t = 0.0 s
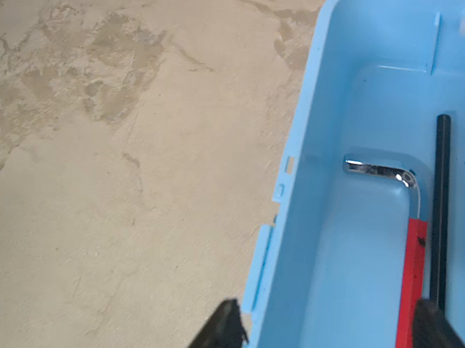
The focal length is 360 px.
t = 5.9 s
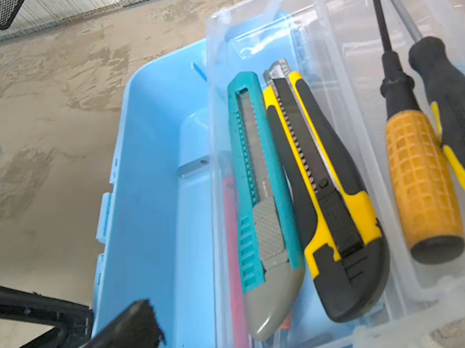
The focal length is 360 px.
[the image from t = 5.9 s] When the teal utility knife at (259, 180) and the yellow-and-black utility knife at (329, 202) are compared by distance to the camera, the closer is the yellow-and-black utility knife.
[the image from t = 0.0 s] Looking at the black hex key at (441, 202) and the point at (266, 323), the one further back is the black hex key at (441, 202).
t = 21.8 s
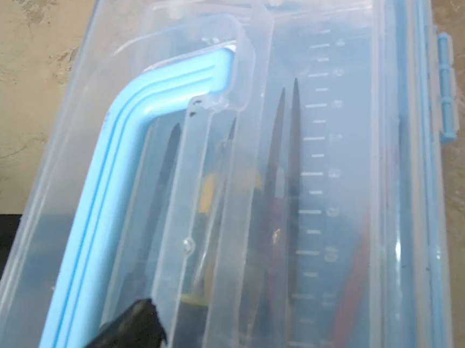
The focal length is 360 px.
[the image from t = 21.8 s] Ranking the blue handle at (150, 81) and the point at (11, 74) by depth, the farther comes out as the point at (11, 74).
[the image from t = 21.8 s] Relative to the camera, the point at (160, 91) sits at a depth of 151 mm.
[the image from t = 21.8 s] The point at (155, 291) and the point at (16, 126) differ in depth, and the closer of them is the point at (155, 291).
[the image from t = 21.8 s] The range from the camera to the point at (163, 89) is 151 mm.
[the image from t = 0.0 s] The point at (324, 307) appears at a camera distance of 206 mm.
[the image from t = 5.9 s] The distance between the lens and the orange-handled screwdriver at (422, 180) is 131 mm.
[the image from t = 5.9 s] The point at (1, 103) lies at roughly 600 mm from the camera.
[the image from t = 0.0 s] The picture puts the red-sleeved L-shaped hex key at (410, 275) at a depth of 183 mm.
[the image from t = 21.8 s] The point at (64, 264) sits 148 mm from the camera.
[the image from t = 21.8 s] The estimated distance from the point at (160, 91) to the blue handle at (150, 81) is 6 mm.
